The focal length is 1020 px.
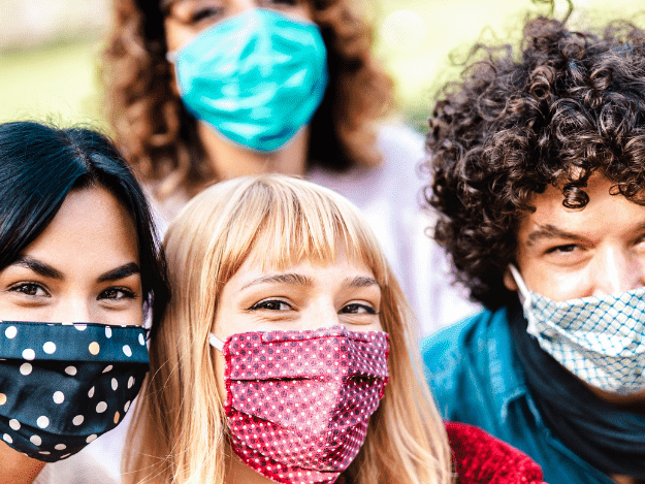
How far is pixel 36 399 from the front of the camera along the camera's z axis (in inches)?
98.1

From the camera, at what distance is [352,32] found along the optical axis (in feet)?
15.6

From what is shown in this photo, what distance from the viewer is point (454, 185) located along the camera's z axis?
132 inches

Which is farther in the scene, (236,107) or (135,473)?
(236,107)

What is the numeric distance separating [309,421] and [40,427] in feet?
2.21

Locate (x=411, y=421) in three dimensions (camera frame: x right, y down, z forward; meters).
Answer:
(0.26, 0.53, 3.05)

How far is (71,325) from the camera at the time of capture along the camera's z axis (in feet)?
8.21

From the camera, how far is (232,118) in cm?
410

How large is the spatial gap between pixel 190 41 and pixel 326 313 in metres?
1.91

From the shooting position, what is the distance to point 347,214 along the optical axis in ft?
9.79

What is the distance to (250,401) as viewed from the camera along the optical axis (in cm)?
267

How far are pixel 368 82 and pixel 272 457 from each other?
8.35 ft

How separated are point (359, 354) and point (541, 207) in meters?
0.81

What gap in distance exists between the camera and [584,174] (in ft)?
9.76

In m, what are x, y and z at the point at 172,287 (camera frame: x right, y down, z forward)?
(-0.43, 0.13, 2.92)

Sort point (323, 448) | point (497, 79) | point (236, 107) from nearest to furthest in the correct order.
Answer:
point (323, 448) → point (497, 79) → point (236, 107)

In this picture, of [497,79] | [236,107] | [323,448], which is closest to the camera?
[323,448]

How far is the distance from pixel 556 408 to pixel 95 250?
161 centimetres

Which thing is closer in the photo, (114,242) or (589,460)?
(114,242)

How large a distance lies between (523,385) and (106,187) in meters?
1.57

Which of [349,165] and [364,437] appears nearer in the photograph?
[364,437]

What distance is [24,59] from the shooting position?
23180mm

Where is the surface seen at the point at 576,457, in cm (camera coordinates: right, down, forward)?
(83, 70, 340)
